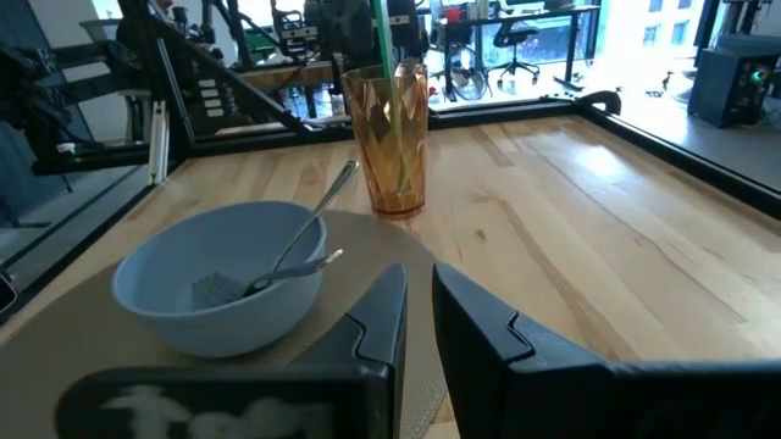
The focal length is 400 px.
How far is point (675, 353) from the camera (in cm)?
25.7
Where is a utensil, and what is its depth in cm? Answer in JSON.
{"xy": [215, 290], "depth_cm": 33.9}
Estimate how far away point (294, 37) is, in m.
0.54
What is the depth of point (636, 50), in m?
4.13
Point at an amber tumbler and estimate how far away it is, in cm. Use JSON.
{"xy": [388, 135], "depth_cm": 40.0}
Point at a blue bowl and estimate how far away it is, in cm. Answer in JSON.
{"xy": [228, 242], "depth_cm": 35.5}
